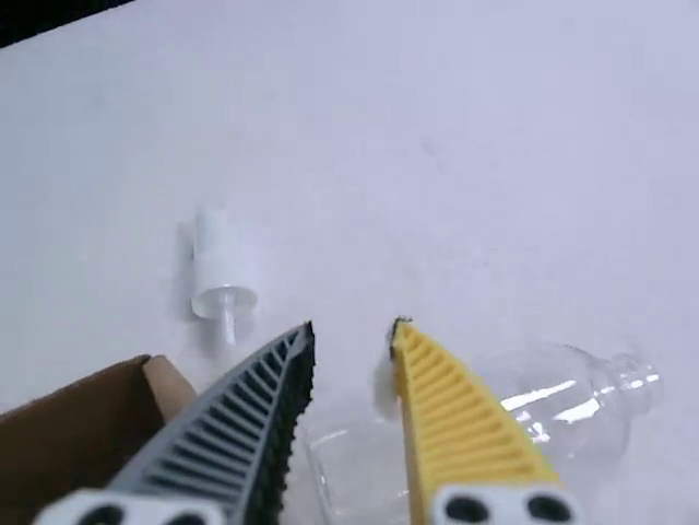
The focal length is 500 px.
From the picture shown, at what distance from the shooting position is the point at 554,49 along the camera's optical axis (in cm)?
26.6

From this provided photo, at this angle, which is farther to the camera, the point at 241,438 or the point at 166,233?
the point at 166,233

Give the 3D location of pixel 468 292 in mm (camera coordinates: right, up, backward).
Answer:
(53, -14, -202)

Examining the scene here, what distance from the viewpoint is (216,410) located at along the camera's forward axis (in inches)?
3.86

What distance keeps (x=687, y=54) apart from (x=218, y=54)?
0.250m

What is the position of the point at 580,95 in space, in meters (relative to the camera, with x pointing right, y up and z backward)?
(0.120, 0.080, -0.248)

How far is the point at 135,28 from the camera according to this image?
0.290 metres

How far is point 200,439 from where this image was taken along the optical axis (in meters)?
0.091

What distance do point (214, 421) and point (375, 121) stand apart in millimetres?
185

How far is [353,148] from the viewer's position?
0.239 metres

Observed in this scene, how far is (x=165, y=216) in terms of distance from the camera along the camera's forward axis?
0.754 feet

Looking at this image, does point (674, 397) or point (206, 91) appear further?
point (206, 91)

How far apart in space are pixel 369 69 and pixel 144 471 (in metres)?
0.230

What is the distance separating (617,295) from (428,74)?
142 millimetres

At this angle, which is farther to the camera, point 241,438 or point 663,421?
point 663,421

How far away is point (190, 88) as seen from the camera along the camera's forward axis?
0.262m

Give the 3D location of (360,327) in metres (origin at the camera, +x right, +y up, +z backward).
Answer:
(0.009, -0.028, -0.195)

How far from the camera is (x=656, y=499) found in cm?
15.9

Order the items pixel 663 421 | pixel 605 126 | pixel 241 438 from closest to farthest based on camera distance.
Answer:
1. pixel 241 438
2. pixel 663 421
3. pixel 605 126

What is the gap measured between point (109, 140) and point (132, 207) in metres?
0.042

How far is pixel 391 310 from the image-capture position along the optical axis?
0.198m

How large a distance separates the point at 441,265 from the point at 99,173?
167 millimetres

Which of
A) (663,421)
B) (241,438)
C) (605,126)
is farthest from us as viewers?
(605,126)
